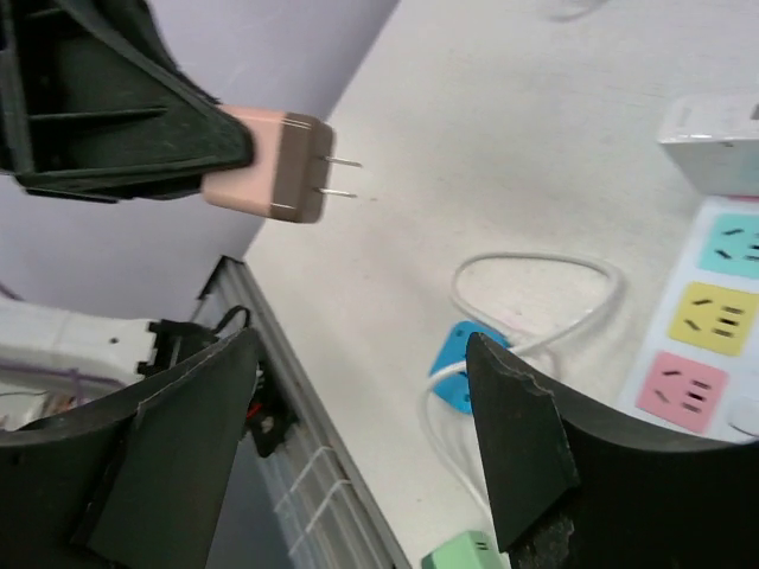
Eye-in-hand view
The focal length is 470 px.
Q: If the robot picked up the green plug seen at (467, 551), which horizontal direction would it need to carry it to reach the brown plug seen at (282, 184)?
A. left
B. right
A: A. left
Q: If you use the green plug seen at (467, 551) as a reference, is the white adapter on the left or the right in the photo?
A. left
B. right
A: B. right
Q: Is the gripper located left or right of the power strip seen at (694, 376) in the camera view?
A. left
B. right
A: A. left
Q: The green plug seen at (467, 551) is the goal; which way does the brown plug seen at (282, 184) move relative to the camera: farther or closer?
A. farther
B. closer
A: A. farther
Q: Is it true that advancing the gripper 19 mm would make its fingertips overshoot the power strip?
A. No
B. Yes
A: A. No
